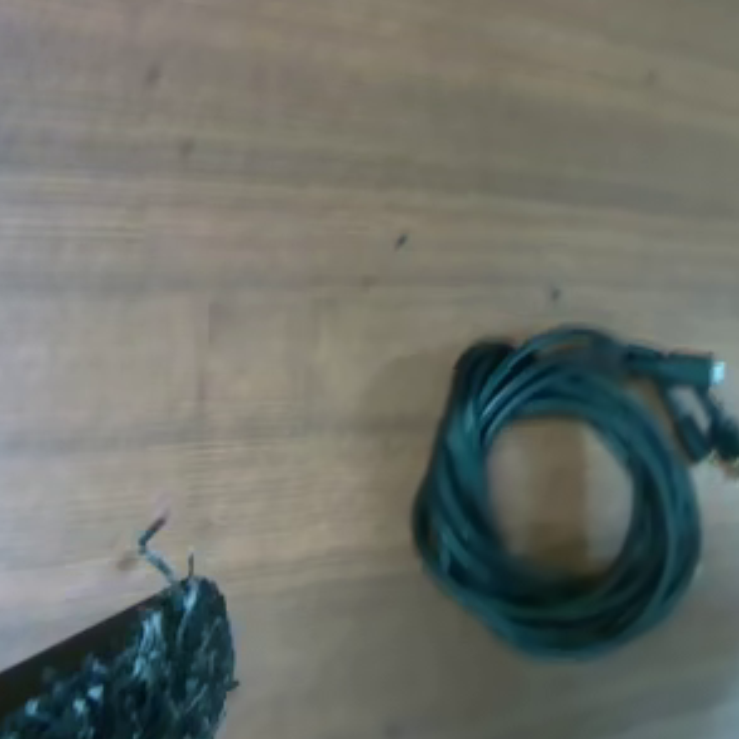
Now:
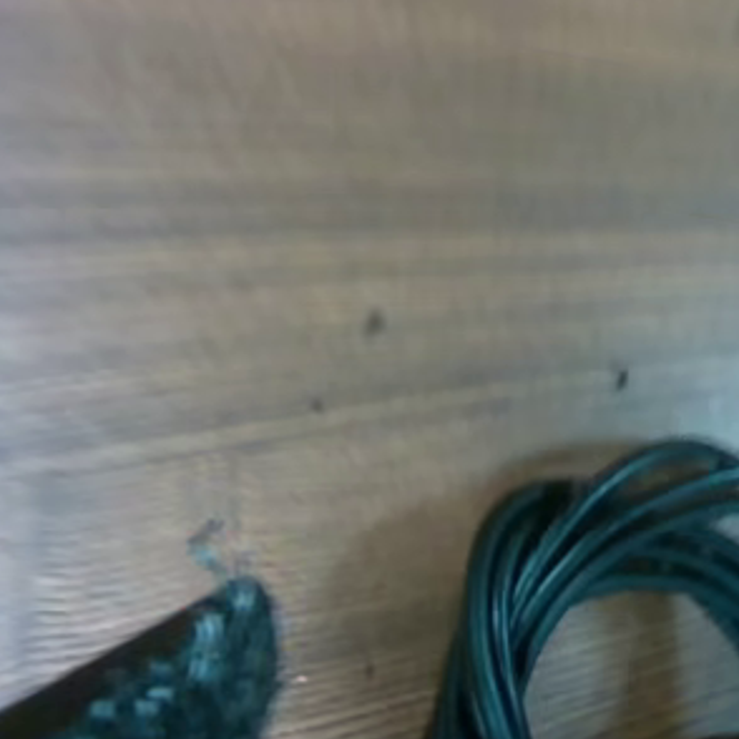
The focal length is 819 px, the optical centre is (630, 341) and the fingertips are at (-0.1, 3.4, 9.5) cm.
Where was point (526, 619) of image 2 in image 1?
[485, 416]
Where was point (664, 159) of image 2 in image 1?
[590, 161]
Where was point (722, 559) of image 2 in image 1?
[610, 398]
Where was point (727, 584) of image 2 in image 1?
[613, 414]
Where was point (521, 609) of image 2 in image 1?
[482, 409]
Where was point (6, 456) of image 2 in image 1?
[195, 289]
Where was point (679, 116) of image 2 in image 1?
[602, 135]
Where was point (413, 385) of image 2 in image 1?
[423, 280]
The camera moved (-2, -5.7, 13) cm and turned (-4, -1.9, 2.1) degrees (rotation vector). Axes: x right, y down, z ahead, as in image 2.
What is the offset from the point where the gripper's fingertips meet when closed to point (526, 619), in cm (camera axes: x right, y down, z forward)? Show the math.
In image 1: (485, 416)
Lens distortion: small
Corrected for the turn = (485, 416) rotated by (4, 1.9, -2.1) degrees = (515, 363)
Parallax in y = 363 - 619 = -256 px
Pixels from centre = 363 - 341 = 22 px
Depth = (focal length * move down - pixels from centre * move ahead) / parallax = (819 * (-5.7) - 22 * 13) / (-256) = (-4668.3 - 286) / (-256) = -4954.3 / (-256) = 19.4 cm
Right of the camera = (x - centre x) * depth / focal length = (526 - 630) * 19.4 / 819 = -2.5 cm
Down from the camera = (y - centre y) * depth / focal length = (619 - 341) * 19.4 / 819 = 6.6 cm
From the fingertips = (right, down, depth) - fingertips = (-2.5, 6.6, 19.4) - (-0.1, 3.4, 9.5) = (-2.4, 3.2, 9.9) cm
Between the fingers? no
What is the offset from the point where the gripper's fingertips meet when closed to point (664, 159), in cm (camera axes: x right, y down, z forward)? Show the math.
In image 1: (590, 161)
Lens distortion: small
Corrected for the turn = (590, 161) rotated by (4, 1.9, -2.1) degrees = (609, 101)
Parallax in y = 101 - 159 = -58 px
Pixels from centre = 101 - 341 = -240 px
Depth = (focal length * move down - pixels from centre * move ahead) / parallax = (819 * (-5.7) - (-240) * 13) / (-58) = (-4668.3 - (-3120)) / (-58) = -1548.3 / (-58) = 26.7 cm
Right of the camera = (x - centre x) * depth / focal length = (664 - 630) * 26.7 / 819 = 1.1 cm
Down from the camera = (y - centre y) * depth / focal length = (159 - 341) * 26.7 / 819 = -5.9 cm
From the fingertips = (right, down, depth) - fingertips = (1.1, -5.9, 26.7) - (-0.1, 3.4, 9.5) = (1.2, -9.3, 17.2) cm
Between the fingers? no
